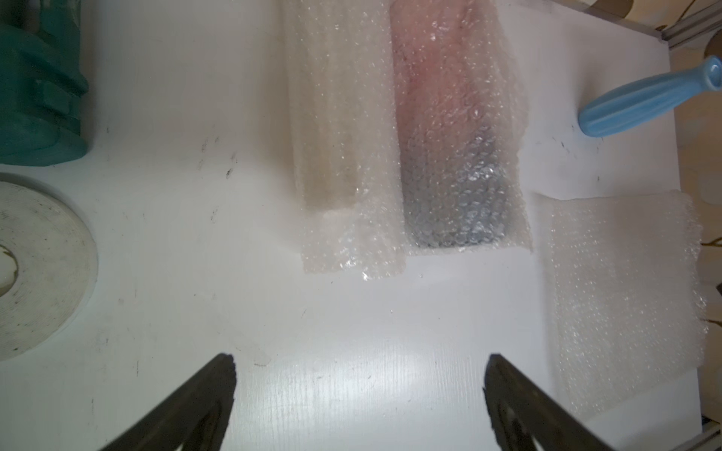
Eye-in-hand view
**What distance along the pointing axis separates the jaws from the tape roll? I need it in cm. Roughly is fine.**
10

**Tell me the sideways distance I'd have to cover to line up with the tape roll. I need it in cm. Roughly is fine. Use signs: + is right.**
-22

